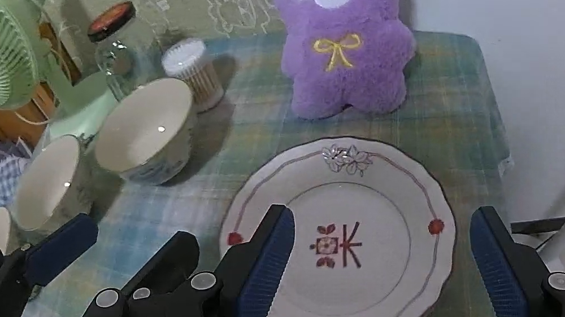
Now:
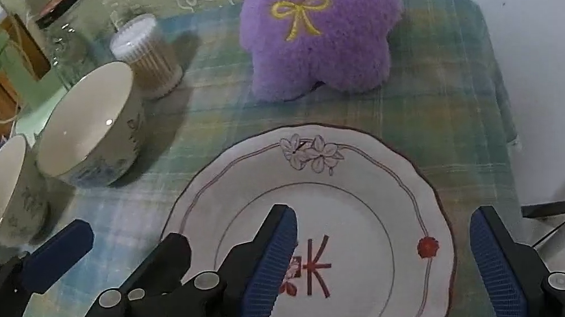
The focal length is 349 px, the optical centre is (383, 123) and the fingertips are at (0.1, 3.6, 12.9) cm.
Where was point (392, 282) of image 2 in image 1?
[409, 254]
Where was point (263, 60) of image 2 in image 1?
[305, 85]
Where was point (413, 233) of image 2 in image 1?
[425, 217]
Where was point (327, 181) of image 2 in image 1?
[358, 181]
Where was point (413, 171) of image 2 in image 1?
[426, 172]
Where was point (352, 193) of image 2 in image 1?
[377, 189]
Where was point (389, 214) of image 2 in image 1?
[406, 204]
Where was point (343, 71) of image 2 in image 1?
[369, 96]
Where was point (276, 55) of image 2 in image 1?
[317, 82]
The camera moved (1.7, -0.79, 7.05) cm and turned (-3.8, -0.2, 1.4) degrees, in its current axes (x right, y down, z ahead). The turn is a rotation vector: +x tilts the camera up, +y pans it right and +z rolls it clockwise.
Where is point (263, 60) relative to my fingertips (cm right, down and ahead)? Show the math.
Same point in image 1: (305, 85)
Lens distortion: too large to triangulate
Depth ≈ 25.4 cm
Right of the camera ≈ -9.2 cm
Down from the camera ≈ -4.9 cm
From the fingertips = (right, down, depth) - fingertips = (-9.2, -4.9, 25.4) - (0.1, 3.6, 12.9) = (-9.3, -8.5, 12.5) cm
If I closed now, would that point be between the fingertips? no
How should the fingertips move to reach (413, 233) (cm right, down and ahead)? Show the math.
Same point in image 1: (425, 217)
Lens distortion: small
With the camera's turn undone = (425, 217) rotated by (3.8, 0.2, -1.4) degrees = (428, 192)
Parallax in y = 192 - 233 = -41 px
Pixels from centre = 192 - 123 = 69 px
Depth = (focal length × move down - pixels from centre × move ahead) / parallax = (349 × (-0.79) - 69 × 7.05) / (-41) = (-275.71 - 486.45) / (-41) = -762.16 / (-41) = 18.6 cm
Right of the camera ≈ 1.7 cm
Down from the camera ≈ 6.1 cm
From the fingertips = (right, down, depth) - fingertips = (1.7, 6.1, 18.6) - (0.1, 3.6, 12.9) = (1.6, 2.5, 5.7) cm
If I closed now, would that point be between the fingertips? no
